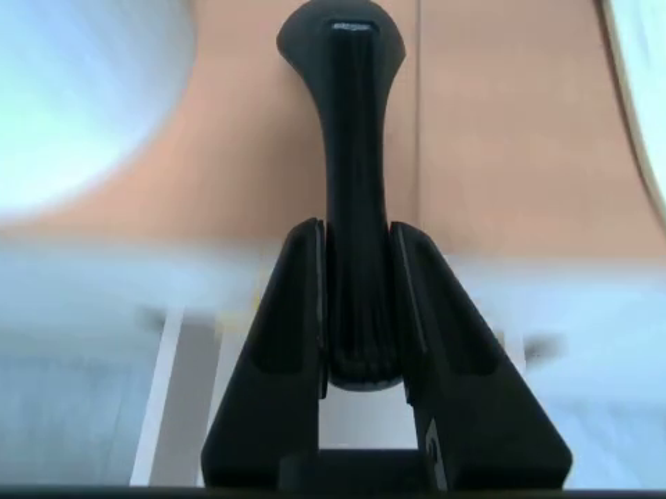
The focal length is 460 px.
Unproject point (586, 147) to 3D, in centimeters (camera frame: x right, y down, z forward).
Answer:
(13.9, -5.6, 24.9)

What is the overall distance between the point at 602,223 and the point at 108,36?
0.785ft

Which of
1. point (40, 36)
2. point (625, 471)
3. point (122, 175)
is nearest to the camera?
point (40, 36)

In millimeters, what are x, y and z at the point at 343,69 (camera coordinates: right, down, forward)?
(4, -61, 155)

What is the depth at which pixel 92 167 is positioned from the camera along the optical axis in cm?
21.1

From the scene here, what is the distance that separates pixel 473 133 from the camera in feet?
0.85

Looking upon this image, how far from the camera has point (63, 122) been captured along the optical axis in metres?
0.18

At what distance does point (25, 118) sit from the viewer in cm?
17.6

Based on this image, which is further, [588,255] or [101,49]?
[588,255]

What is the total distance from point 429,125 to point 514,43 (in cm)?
8.9

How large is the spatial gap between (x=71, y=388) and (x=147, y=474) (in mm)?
760

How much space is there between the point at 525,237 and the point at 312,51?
14.1cm

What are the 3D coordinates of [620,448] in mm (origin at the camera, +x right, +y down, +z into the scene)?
(559, 387, 884)

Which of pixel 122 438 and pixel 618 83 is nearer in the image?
pixel 618 83

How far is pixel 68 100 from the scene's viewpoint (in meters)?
0.18

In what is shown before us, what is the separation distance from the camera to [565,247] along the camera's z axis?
229mm

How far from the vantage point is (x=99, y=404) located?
100.7 centimetres

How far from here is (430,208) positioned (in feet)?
0.78

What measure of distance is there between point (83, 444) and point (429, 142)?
1.05 m

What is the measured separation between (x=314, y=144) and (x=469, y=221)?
94 mm

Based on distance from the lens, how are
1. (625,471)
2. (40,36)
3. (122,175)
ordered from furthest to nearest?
(625,471), (122,175), (40,36)

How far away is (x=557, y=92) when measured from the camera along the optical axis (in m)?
0.27
